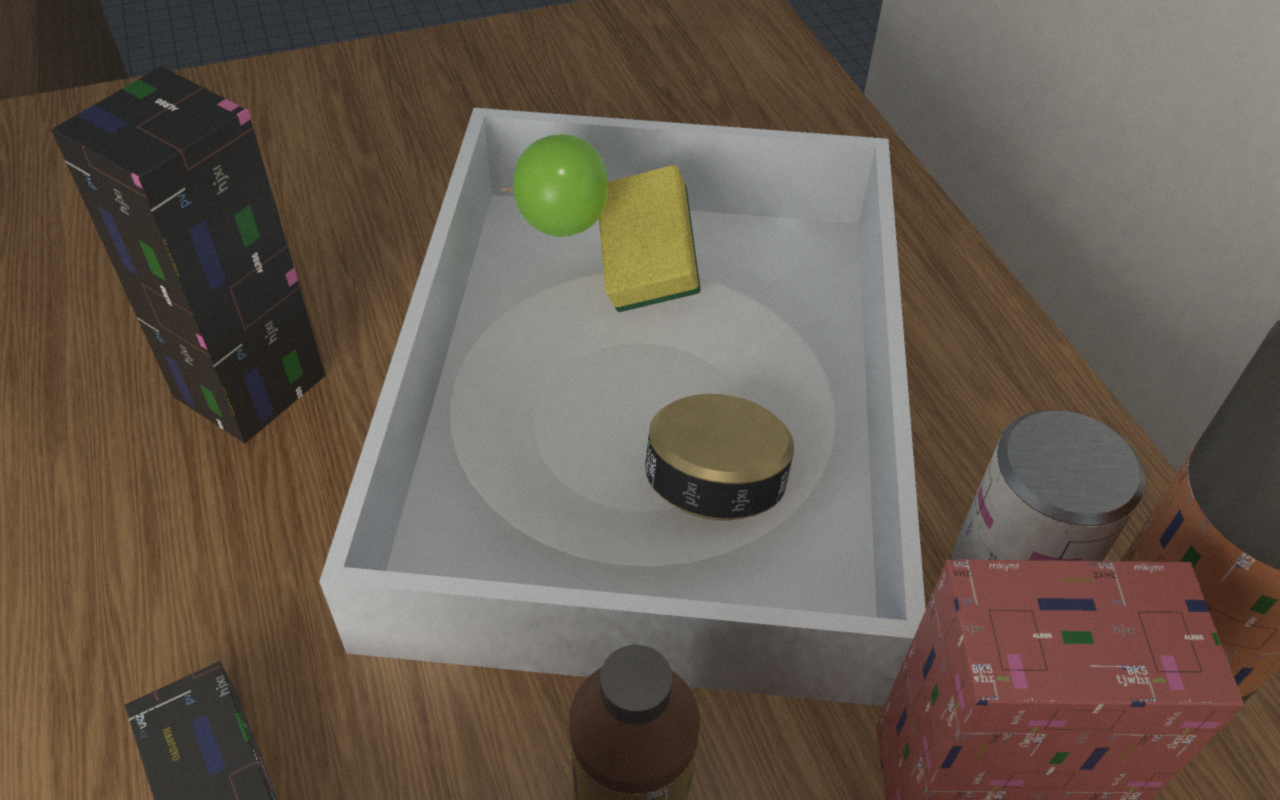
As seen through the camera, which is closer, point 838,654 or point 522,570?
point 838,654

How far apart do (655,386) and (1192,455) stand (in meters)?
0.33

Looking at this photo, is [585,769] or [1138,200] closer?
[585,769]

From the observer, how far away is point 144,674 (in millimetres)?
602

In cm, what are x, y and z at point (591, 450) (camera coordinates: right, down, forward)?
(-3.0, 3.2, 69.8)

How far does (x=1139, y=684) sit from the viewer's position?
1.409ft

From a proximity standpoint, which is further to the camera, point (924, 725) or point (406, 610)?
point (406, 610)

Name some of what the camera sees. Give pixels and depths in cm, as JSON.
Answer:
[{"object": "box", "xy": [1055, 683], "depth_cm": 42.9}]

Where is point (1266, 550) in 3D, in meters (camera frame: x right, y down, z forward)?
(0.265, 0.064, 0.474)

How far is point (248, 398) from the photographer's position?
0.69 meters

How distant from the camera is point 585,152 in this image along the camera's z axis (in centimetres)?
73.1

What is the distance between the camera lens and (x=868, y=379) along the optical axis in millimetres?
734

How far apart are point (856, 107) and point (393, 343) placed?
451 millimetres

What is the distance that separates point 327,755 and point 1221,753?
46.5 cm

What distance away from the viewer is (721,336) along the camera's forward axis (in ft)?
2.48

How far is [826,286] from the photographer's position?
2.638ft

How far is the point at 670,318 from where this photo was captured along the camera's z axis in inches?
30.11

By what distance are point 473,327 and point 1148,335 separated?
0.56 metres
